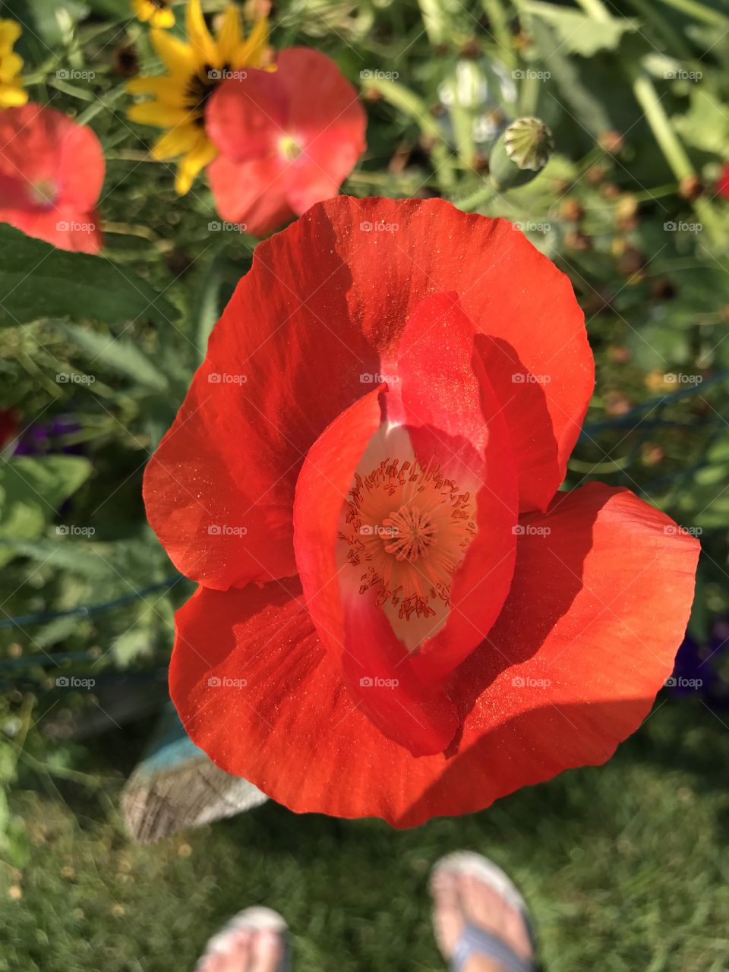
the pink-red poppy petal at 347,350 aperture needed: 6.1 cm
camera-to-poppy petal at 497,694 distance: 15.6 cm
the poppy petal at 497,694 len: 6.8 cm
